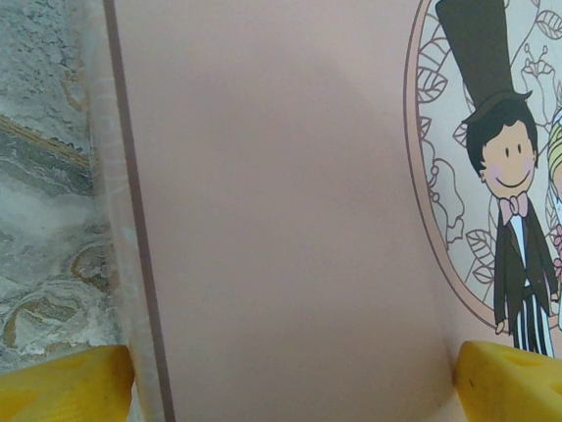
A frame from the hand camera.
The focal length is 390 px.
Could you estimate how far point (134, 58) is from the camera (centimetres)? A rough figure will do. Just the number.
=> 7
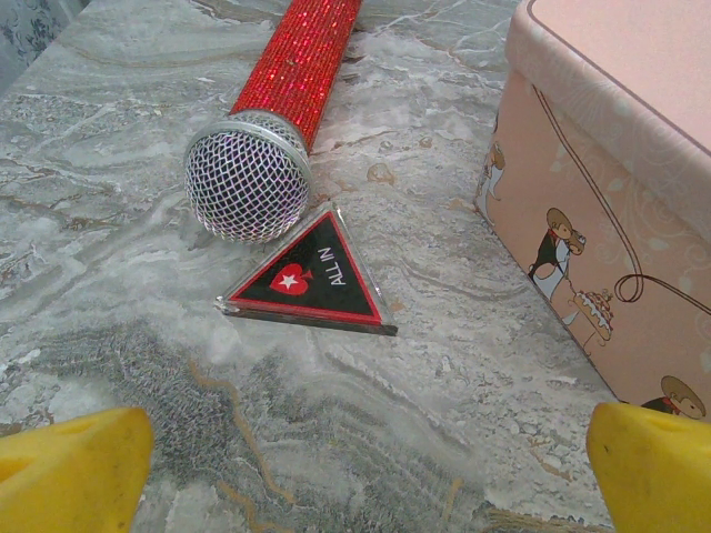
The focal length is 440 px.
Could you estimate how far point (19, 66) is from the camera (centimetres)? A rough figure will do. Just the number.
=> 29
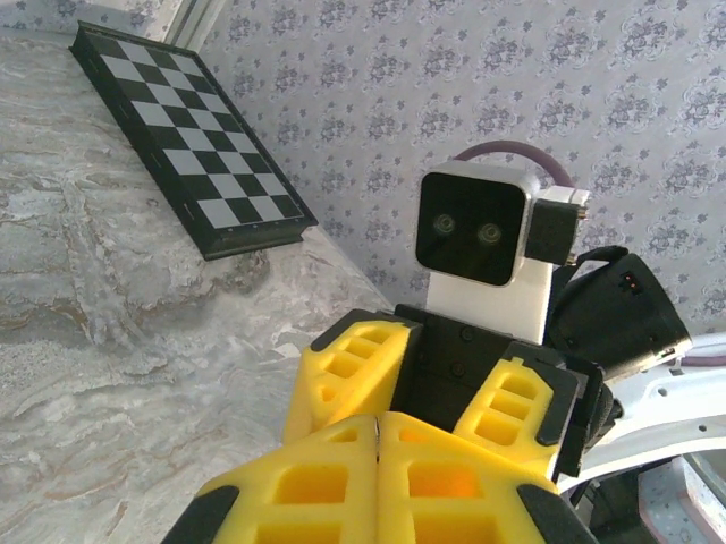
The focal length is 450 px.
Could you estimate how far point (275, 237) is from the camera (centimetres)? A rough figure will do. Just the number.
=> 59
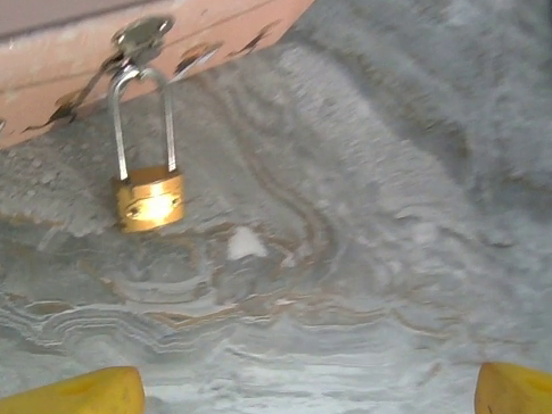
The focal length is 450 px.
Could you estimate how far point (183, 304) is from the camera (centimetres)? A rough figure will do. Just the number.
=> 21
